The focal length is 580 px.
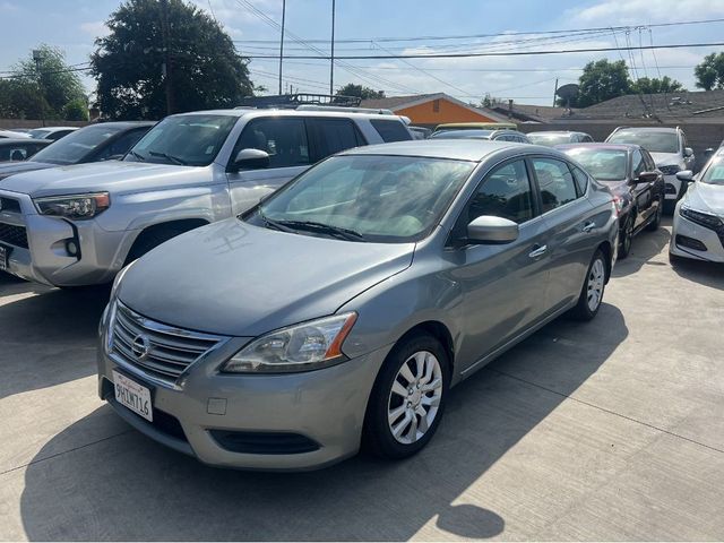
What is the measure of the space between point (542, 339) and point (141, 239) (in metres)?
3.52

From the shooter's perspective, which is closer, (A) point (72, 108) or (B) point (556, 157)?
(B) point (556, 157)

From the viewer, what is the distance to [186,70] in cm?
3472

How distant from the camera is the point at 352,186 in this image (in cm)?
398

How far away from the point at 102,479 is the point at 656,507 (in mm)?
2732

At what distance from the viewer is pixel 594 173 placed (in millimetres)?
8492

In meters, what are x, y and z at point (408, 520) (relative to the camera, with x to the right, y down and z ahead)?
(0.21, 1.14, 2.67)

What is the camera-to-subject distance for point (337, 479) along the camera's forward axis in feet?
9.79

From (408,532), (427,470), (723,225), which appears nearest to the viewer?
(408,532)

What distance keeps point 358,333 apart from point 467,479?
1004mm

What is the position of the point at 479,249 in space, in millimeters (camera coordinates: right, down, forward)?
(712, -134, 3547)

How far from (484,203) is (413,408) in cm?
142

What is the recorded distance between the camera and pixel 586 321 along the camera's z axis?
5336mm

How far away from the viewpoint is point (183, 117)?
6.34m

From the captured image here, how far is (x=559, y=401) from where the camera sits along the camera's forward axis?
3889 millimetres

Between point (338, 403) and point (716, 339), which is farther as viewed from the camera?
point (716, 339)

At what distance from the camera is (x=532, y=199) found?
4262 mm

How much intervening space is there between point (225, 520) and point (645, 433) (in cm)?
247

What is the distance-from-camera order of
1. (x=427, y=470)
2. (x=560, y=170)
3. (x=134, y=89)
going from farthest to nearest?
(x=134, y=89) > (x=560, y=170) > (x=427, y=470)

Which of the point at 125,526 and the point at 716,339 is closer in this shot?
the point at 125,526

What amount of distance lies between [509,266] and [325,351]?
5.41ft

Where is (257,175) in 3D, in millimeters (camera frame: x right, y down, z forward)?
(-1036, -946, 5773)

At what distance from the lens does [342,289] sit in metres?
2.81
